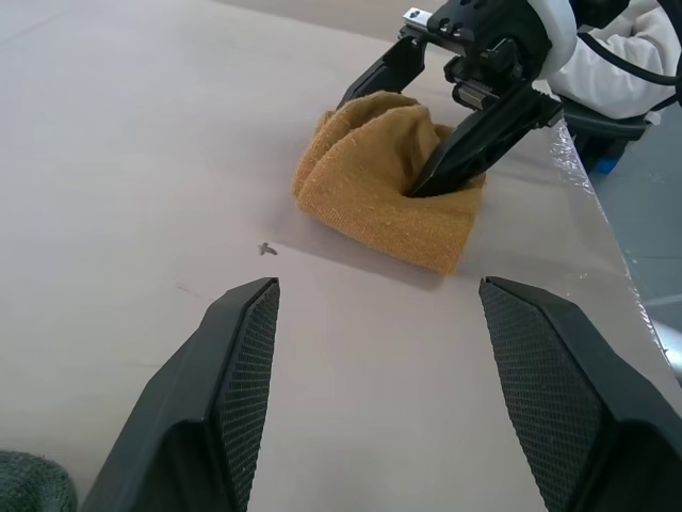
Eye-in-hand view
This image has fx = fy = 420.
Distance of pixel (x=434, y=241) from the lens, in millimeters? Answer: around 181 millimeters
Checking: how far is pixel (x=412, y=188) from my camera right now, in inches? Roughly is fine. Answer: around 8 inches
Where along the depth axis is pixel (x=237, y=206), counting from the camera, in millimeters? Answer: around 198 millimeters
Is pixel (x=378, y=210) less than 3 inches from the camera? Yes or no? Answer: no
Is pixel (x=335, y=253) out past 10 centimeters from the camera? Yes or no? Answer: yes
